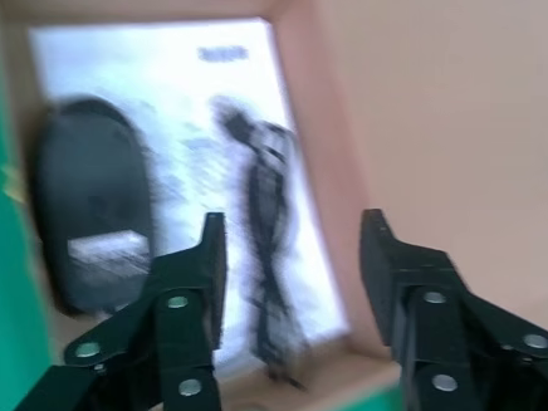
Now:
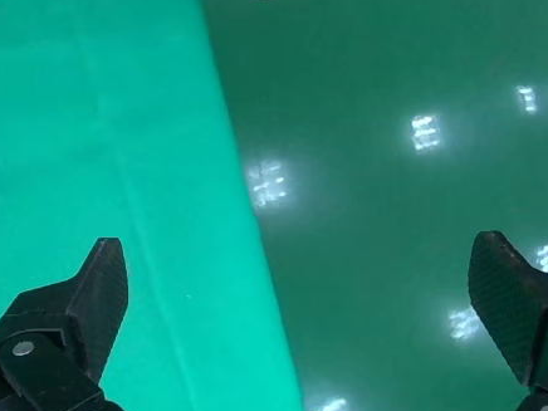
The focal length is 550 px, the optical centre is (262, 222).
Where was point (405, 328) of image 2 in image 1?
out of view
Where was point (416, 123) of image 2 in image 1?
out of view
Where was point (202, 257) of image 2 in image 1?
out of view
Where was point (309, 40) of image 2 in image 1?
out of view
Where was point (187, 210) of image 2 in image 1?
out of view
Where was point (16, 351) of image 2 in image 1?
on the gripper
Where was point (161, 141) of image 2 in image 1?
out of view
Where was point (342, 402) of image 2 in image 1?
out of view
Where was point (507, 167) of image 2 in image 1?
out of view
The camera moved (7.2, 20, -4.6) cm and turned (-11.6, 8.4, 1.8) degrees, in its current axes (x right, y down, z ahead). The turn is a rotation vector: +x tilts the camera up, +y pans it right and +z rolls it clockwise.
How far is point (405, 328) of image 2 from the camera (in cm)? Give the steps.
Same point in image 1: out of view, so can't triangulate
Depth by eye ≈ 53.2 cm
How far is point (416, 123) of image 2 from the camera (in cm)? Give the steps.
Same point in image 1: out of view, so can't triangulate
Depth by eye ≈ 52.4 cm
